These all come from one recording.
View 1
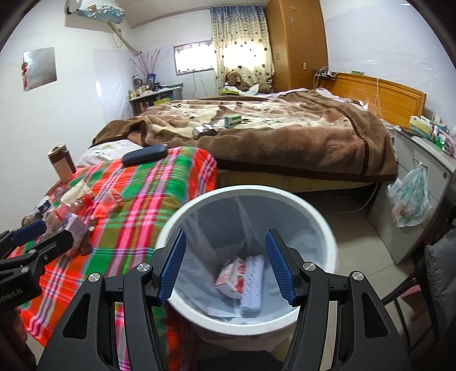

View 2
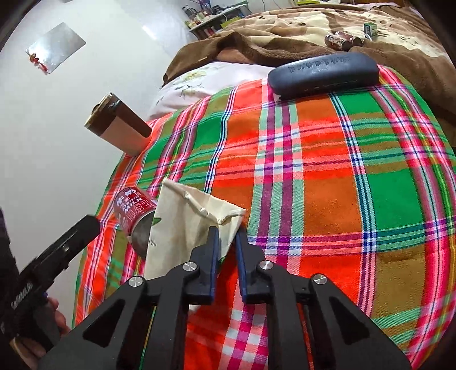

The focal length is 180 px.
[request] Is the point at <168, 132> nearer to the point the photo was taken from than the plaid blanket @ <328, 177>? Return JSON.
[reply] {"result": false}
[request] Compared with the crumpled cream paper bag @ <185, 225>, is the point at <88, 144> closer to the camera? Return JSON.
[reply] {"result": false}
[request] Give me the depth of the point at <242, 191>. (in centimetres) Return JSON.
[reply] {"result_cm": 14.6}
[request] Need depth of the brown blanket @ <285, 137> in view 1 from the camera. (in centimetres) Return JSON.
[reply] {"result_cm": 62.2}
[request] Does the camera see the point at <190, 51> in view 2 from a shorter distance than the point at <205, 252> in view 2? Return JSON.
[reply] {"result": false}
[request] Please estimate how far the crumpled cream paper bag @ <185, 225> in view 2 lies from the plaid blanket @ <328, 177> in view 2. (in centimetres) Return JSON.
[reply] {"result_cm": 11.1}
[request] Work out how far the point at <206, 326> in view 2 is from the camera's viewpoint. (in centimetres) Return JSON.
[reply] {"result_cm": 10.2}
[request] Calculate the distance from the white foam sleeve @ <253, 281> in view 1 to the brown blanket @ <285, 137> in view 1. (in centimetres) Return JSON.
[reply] {"result_cm": 53.2}
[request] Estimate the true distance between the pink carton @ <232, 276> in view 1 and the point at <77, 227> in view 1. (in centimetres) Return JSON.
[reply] {"result_cm": 28.9}
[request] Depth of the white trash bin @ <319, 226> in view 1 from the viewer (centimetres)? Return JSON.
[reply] {"result_cm": 21.7}
